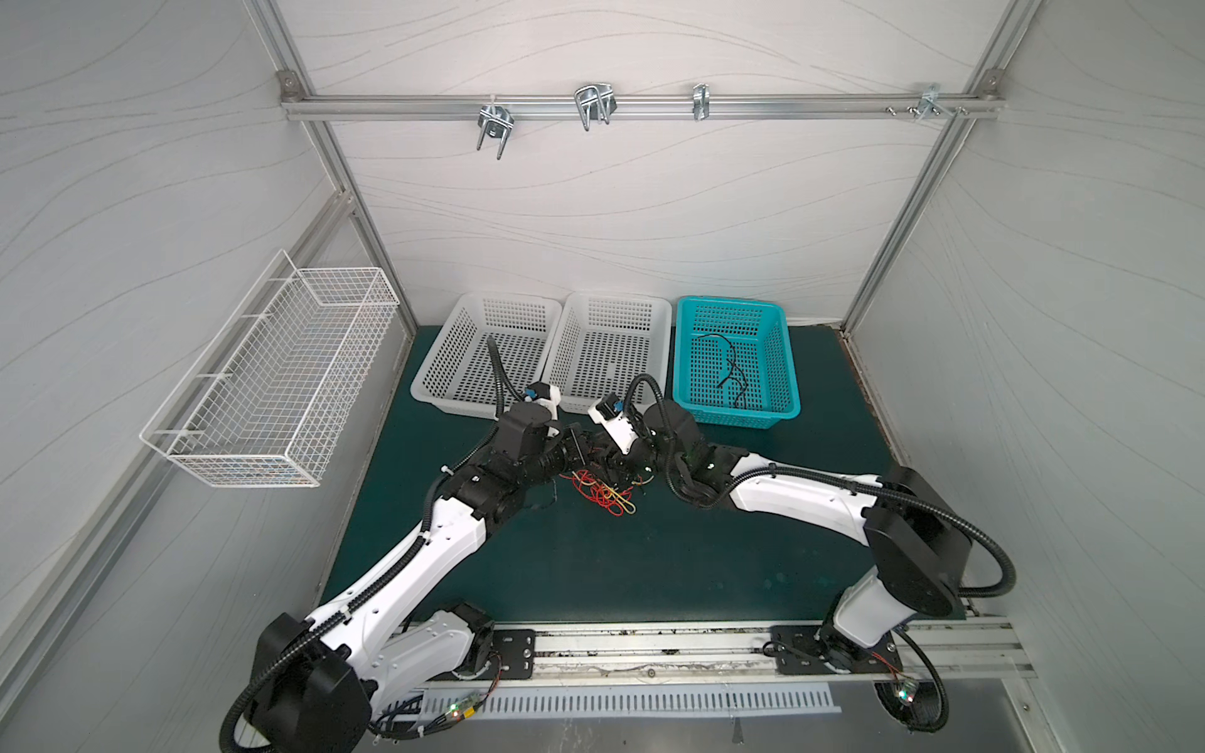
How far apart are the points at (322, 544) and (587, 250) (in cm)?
82.6
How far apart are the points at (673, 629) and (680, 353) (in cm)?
55.2
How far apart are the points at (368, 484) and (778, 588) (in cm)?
83.5
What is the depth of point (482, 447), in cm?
60.7
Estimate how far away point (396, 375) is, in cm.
119.1
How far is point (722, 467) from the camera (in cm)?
62.9
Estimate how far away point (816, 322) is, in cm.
126.8
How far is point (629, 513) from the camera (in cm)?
87.8
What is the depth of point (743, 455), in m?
0.627
